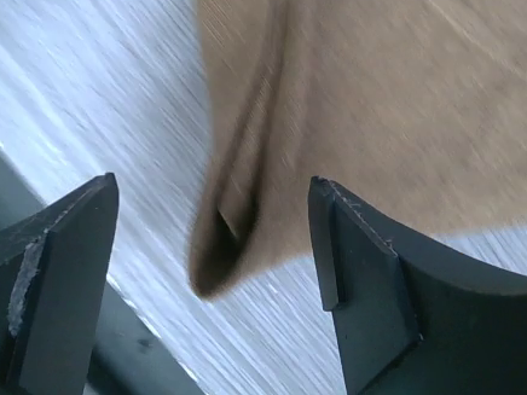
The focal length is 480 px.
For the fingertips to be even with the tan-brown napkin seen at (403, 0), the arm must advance 87 mm.
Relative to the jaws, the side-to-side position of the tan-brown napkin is 77 mm right.
